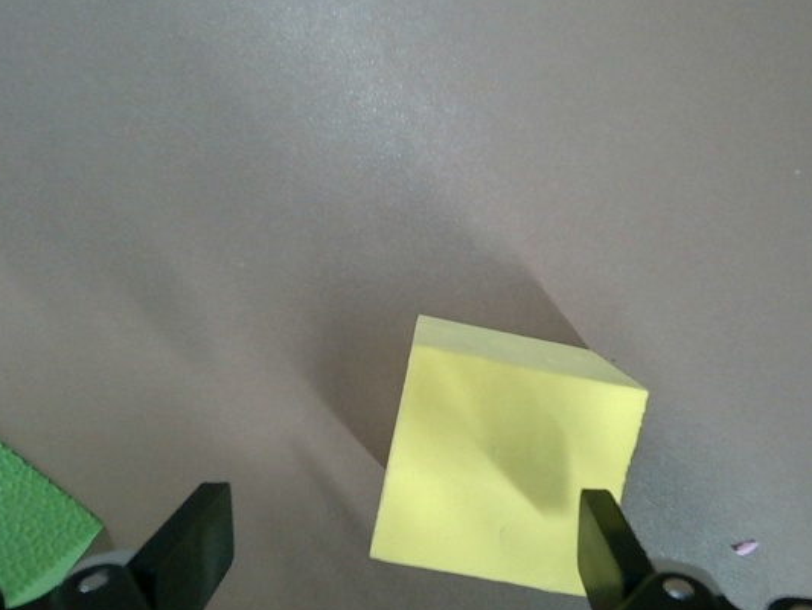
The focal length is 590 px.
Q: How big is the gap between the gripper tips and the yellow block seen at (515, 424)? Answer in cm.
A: approx 4.2 centimeters
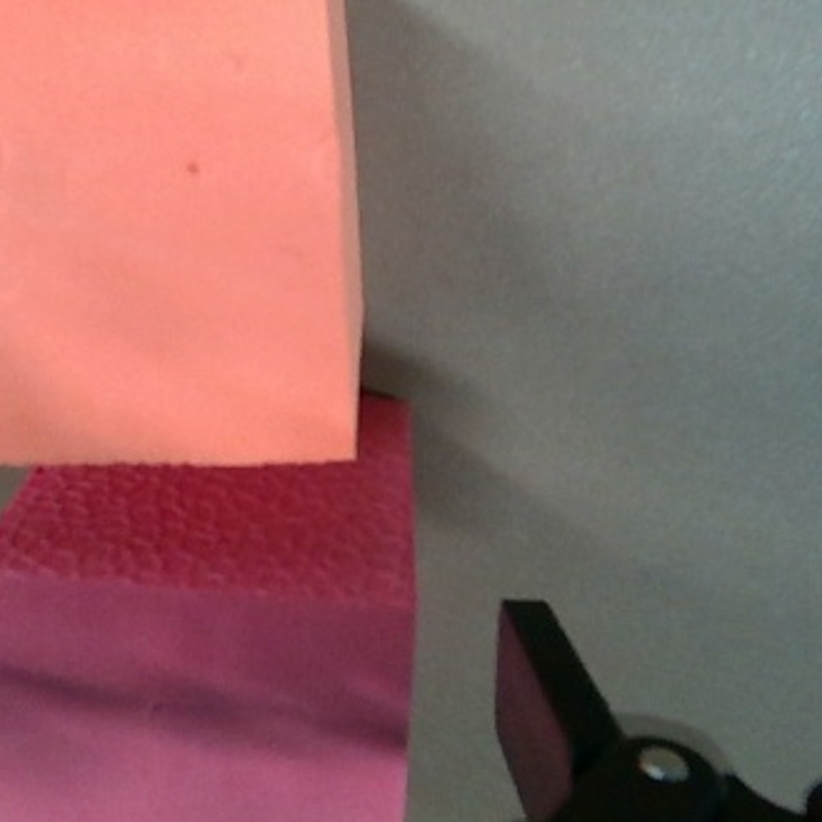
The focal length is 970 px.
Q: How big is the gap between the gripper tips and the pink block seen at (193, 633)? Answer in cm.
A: approx 5.2 centimeters
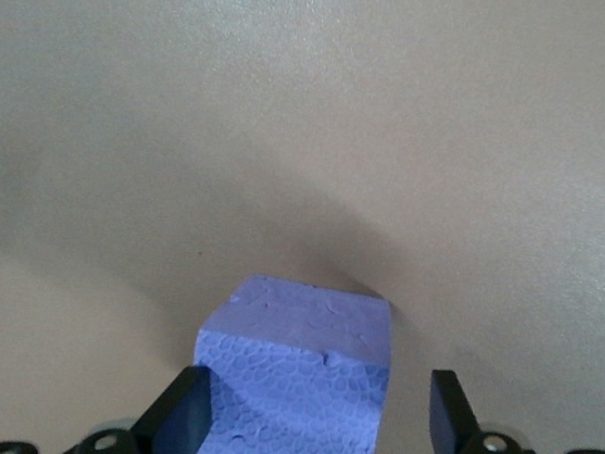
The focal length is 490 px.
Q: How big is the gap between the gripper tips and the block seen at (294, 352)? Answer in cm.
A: approx 3.1 centimeters
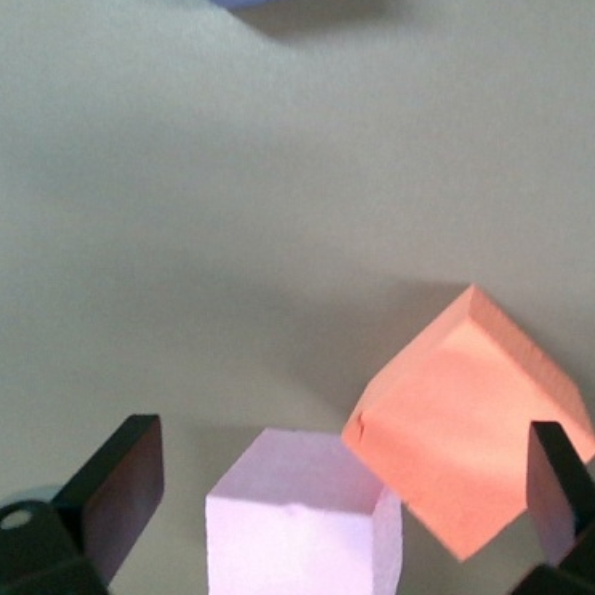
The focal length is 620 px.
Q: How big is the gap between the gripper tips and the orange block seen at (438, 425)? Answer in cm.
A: approx 4.9 centimeters
